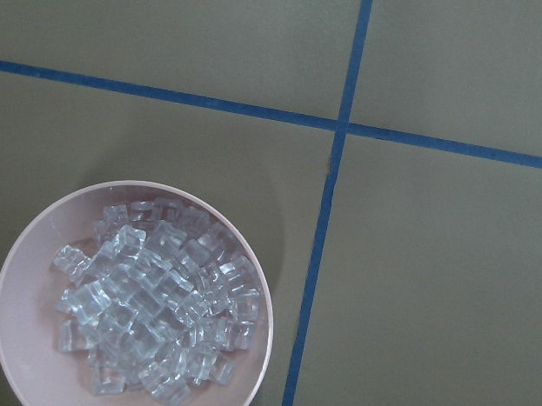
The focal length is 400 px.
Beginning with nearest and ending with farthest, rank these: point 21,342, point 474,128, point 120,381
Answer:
point 21,342, point 120,381, point 474,128

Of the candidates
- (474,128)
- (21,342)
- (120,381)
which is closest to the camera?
(21,342)

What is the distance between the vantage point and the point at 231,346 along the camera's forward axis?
1.094 feet

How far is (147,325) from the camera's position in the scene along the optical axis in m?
0.327

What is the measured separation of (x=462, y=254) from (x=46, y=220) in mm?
349

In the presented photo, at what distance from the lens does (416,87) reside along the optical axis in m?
0.365

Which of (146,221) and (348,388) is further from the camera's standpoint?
(348,388)

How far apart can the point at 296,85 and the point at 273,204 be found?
112mm

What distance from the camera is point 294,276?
0.377 m

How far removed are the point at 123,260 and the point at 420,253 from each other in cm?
26.1

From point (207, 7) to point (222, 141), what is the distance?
0.124 metres

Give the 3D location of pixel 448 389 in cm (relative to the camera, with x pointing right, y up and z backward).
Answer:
(16.5, -17.4, -37.4)

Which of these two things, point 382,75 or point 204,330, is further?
point 382,75

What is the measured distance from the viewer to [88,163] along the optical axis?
0.381m

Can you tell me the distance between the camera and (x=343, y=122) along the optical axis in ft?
1.212

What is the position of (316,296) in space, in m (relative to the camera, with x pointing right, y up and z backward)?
(0.042, -0.088, -0.377)

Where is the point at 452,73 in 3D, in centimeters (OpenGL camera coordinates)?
(16.5, 11.8, -36.3)

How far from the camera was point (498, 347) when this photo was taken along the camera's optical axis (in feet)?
1.217

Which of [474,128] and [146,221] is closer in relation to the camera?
[146,221]

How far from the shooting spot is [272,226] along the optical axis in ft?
1.234

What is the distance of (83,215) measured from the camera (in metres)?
0.320

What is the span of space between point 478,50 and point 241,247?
276 mm

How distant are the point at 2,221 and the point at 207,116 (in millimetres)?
223
